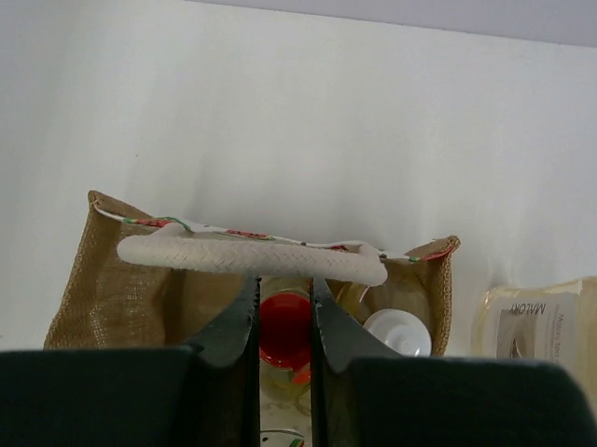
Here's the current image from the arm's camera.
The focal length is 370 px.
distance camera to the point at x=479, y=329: 0.332 metres.
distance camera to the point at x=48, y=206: 0.371 metres.
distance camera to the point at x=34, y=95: 0.399 metres.
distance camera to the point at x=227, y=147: 0.383 metres.
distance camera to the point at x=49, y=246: 0.361 metres.
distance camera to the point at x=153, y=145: 0.384 metres.
